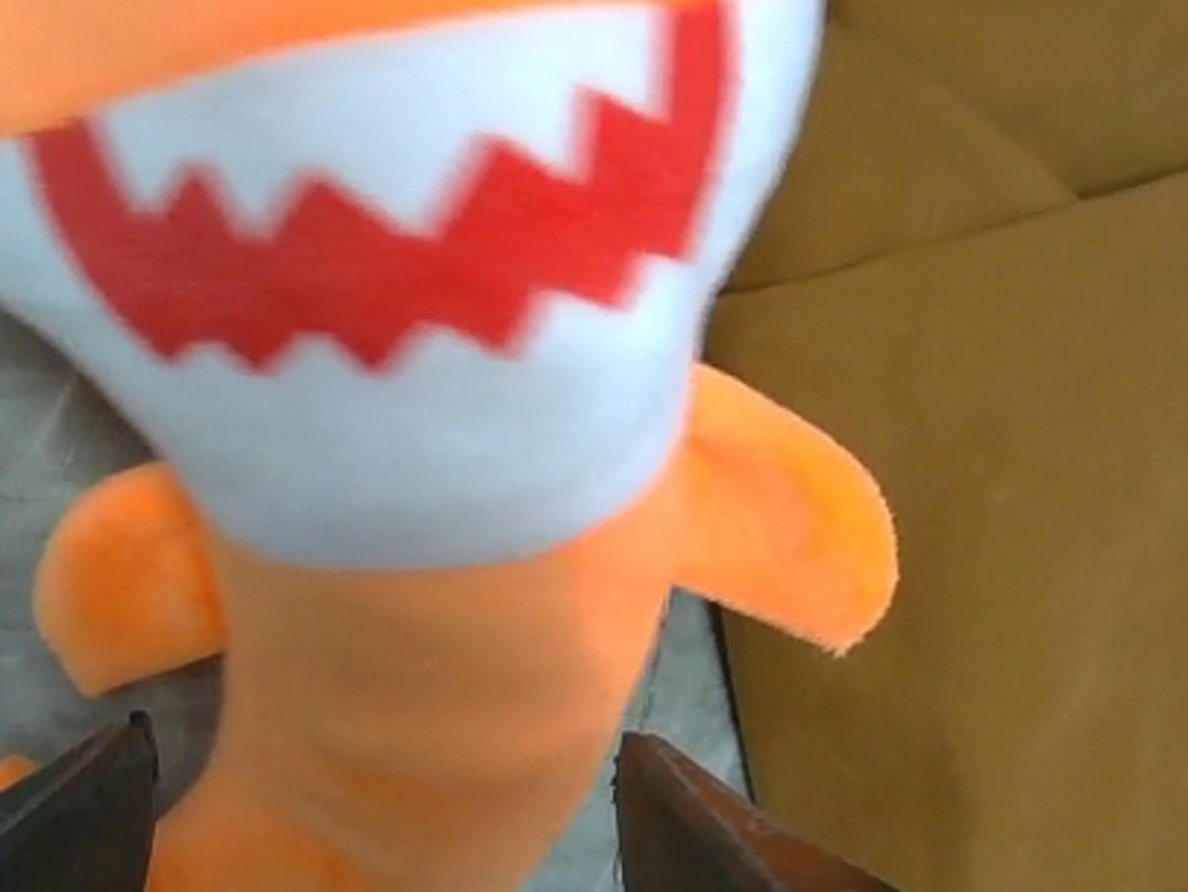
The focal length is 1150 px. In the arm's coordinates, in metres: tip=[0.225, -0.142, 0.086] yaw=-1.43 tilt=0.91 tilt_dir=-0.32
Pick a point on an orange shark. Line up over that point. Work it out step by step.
Orange shark: pixel (379, 198)
Spot straight below the gripper: (356, 742)
Offset right in the picture ~ -0.014 m
Offset up in the picture ~ 0.063 m
Picture right, in the arm's axes = (cos(yaw), sin(yaw)) = (cos(-1.43), sin(-1.43)) = (0.140, -0.990)
Picture up, in the arm's axes = (-sin(yaw), cos(yaw)) = (0.990, 0.140)
Move = offset right * picture right + offset up * picture up = -0.014 * (0.140, -0.990) + 0.063 * (0.990, 0.140) = (0.060, 0.023) m
Goal = tip + move = (0.225, -0.142) + (0.060, 0.023) = (0.285, -0.119) m
Distance to move = sqrt(0.060**2 + 0.023**2) = 0.064 m
Lined up before the move (within 0.02 m)? 0.064 >= 0.02, so no
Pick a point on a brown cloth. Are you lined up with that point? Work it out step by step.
Brown cloth: pixel (1057, 271)
Spot straight below the gripper: (356, 742)
Offset right in the picture ~ 0.151 m
Offset up in the picture ~ 0.081 m
Picture right, in the arm's axes = (cos(yaw), sin(yaw)) = (cos(-1.43), sin(-1.43)) = (0.140, -0.990)
Picture up, in the arm's axes = (-sin(yaw), cos(yaw)) = (0.990, 0.140)
Move = offset right * picture right + offset up * picture up = 0.151 * (0.140, -0.990) + 0.081 * (0.990, 0.140) = (0.101, -0.138) m
Goal = tip + move = (0.225, -0.142) + (0.101, -0.138) = (0.326, -0.280) m
Distance to move = sqrt(0.101**2 + (-0.138)**2) = 0.171 m
Lined up (within 0.02 m)? 0.171 >= 0.02, so no
